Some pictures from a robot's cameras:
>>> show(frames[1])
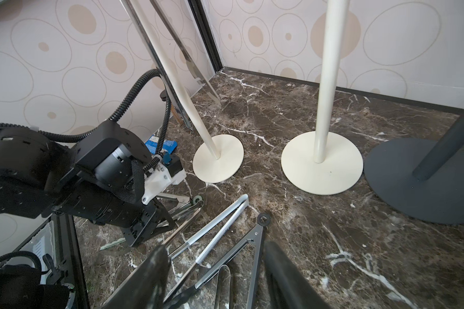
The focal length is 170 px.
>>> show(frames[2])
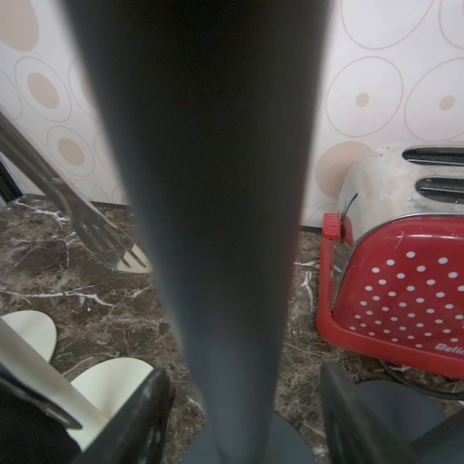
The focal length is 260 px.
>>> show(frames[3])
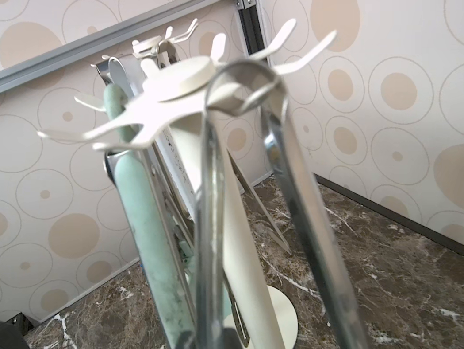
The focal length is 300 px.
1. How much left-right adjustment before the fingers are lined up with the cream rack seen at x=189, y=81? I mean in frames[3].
Probably 0.007 m left.
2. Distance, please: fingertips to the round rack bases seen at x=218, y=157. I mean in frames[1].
0.344 m from the fingertips.
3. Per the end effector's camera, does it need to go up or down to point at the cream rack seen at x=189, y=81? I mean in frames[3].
The answer is up.
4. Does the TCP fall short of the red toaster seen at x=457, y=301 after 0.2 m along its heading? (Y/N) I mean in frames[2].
N.
